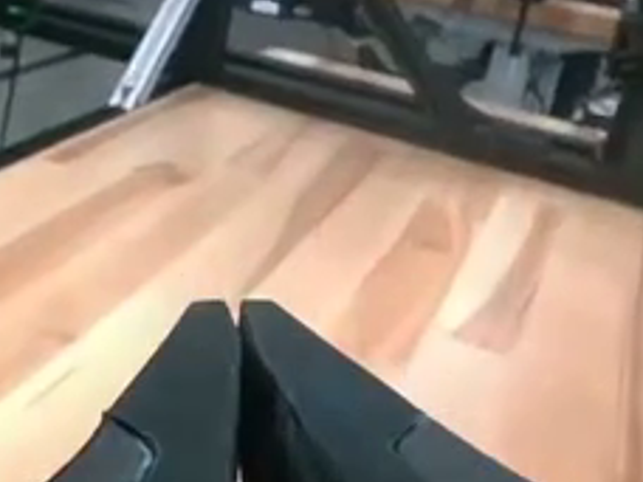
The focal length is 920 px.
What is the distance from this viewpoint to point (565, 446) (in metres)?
0.416

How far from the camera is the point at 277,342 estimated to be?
3.72 inches

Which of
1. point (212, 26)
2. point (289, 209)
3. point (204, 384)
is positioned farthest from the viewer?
point (212, 26)

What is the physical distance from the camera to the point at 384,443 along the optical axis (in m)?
0.073

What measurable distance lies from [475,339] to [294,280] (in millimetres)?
96

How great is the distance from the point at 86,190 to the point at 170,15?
23.9 cm

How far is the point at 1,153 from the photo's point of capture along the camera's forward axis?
0.571m

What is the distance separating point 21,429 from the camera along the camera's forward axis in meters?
0.343

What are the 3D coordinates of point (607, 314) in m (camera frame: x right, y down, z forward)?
(0.155, 0.040, 0.543)

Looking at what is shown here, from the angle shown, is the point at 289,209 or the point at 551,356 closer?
the point at 551,356

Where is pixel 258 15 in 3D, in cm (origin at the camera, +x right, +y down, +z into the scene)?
(-5.6, -19.4, 78.3)

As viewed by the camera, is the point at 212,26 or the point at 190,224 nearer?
the point at 190,224

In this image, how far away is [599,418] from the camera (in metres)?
0.443

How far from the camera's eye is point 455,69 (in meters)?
0.744

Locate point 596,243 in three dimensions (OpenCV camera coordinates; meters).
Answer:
(0.176, 0.001, 0.637)

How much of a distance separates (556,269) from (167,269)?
0.244 m

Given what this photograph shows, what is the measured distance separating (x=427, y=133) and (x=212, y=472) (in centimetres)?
69.4

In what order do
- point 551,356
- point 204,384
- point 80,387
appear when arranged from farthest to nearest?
point 551,356
point 80,387
point 204,384

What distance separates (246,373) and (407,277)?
44.5 centimetres

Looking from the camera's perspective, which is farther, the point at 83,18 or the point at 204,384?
the point at 83,18

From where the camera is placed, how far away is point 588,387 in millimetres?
464

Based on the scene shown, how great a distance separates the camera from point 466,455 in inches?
2.89

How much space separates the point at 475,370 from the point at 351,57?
1.365 ft
